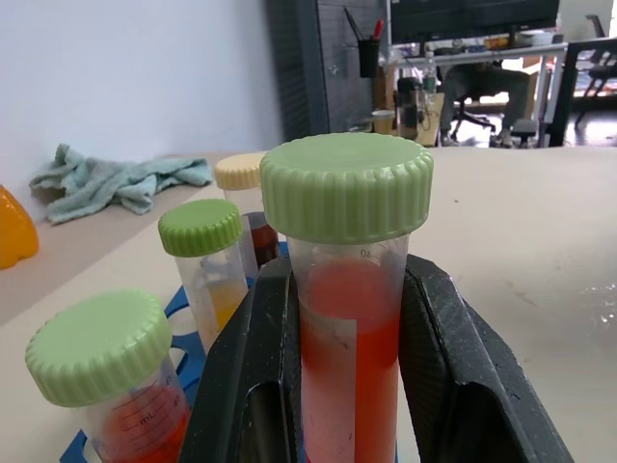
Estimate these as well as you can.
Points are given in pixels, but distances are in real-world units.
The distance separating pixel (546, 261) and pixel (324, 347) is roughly 0.291 m.
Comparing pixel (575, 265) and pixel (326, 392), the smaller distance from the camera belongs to pixel (326, 392).
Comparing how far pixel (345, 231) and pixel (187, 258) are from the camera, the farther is pixel (187, 258).
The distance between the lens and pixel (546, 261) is 0.305 m.
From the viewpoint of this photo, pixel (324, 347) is 0.080 m away.
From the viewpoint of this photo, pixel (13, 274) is 0.393 m away.
